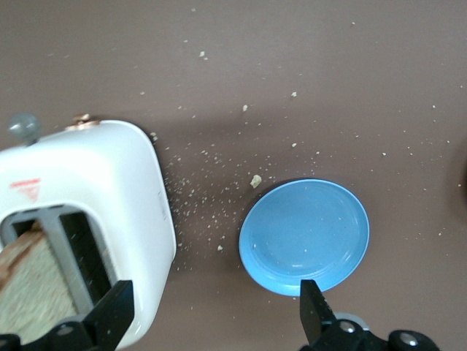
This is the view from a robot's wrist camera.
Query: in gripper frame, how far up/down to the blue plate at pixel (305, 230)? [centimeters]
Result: down: 4.2
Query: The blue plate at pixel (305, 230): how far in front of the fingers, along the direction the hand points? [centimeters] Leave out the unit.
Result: 27.2
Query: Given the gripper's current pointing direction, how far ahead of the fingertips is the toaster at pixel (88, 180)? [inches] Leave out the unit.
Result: 3.0
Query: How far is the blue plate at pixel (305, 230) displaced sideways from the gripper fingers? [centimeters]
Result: right: 11.7
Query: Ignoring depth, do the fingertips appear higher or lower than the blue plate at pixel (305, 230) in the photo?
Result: lower
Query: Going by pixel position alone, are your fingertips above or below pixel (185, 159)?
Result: below
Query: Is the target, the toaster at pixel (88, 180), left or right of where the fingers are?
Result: left
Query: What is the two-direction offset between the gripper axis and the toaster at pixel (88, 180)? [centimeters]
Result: left: 11.3, up: 5.4
